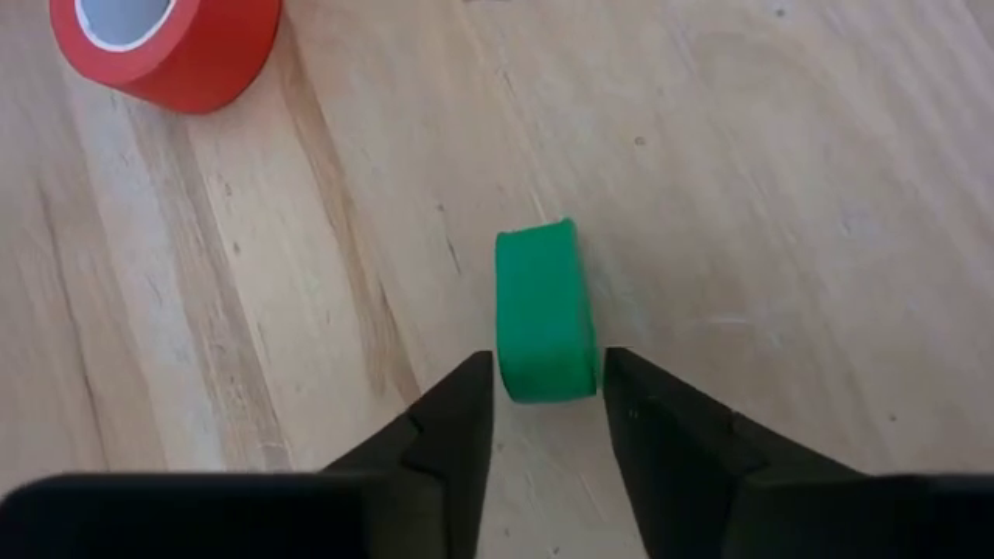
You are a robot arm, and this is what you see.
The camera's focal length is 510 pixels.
What's the lateral misalignment of the red tape roll relative to the jaws? Something like 3.9 inches left.
In the end effector's frame, what's the up/down move from the current aim to the small green block? Offset is 0.6 inches up.
How much reach is still needed along the approach axis to get level with the red tape roll? That'd be 1.9 inches.
What's the range from the camera to the small green block? 3.9 inches, roughly.
